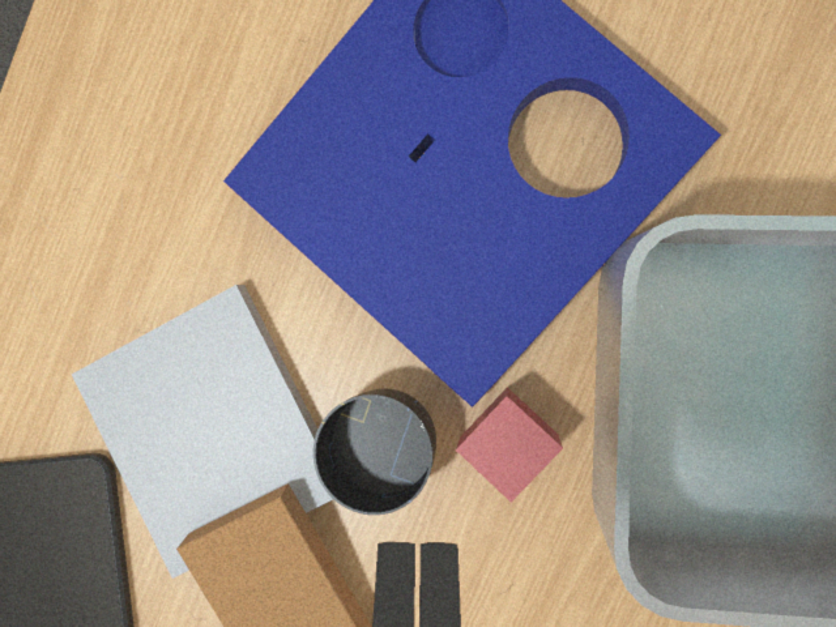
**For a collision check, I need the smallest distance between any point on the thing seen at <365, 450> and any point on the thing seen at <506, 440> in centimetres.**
about 1 centimeter

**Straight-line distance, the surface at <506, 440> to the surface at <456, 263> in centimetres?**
about 8 centimeters

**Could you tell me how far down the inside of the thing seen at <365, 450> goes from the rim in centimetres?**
about 3 centimeters

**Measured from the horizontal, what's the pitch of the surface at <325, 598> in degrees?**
about 9 degrees

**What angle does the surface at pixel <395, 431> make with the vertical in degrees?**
about 90 degrees

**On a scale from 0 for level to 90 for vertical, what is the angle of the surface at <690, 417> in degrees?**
about 0 degrees

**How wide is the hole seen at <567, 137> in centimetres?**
about 5 centimeters

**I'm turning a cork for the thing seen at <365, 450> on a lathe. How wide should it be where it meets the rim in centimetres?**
about 5 centimeters

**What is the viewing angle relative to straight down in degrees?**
about 7 degrees

